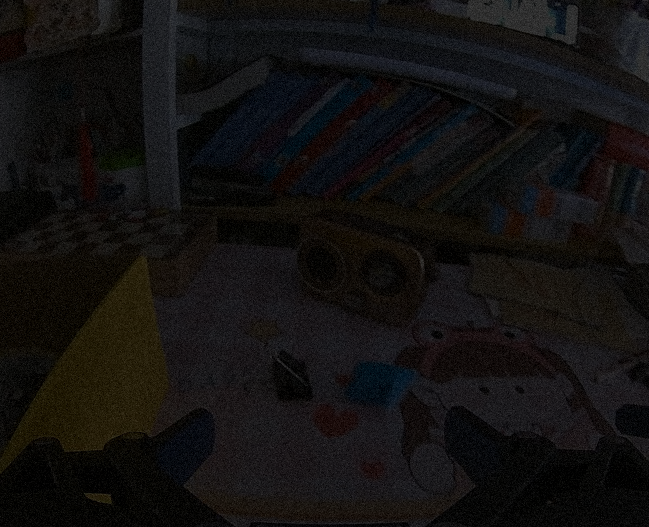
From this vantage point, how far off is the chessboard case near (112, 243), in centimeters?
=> 42.9 cm
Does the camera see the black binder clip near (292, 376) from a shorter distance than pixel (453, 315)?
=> yes
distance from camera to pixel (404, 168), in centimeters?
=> 58.6 cm
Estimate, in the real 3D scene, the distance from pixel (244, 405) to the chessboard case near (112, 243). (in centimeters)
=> 26.5 cm
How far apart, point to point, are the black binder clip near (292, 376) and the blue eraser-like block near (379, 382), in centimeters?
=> 6.7 cm
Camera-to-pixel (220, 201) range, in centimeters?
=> 56.2 cm
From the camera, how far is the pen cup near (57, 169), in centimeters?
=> 63.8 cm
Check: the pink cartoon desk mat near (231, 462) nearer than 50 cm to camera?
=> yes
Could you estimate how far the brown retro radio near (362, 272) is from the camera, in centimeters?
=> 39.0 cm
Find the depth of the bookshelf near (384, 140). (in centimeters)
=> 56.6 cm
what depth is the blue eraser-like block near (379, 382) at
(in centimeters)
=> 29.8 cm
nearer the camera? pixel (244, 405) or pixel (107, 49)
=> pixel (244, 405)
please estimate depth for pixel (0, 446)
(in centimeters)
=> 17.6 cm
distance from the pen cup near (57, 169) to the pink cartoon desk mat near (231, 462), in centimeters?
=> 67.4 cm
